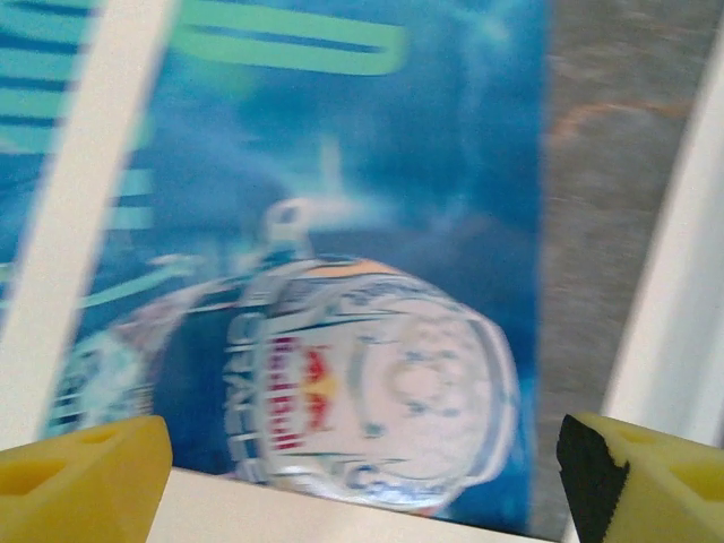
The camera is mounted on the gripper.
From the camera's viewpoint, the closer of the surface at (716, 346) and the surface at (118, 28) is the surface at (118, 28).
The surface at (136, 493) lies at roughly 8.4 cm from the camera.
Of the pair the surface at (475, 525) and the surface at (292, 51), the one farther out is the surface at (475, 525).
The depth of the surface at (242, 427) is 19.4 cm.
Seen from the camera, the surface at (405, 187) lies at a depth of 20.3 cm.
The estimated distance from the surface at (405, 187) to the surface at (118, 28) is 13.4 cm.
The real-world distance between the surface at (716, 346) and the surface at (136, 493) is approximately 28.7 cm.
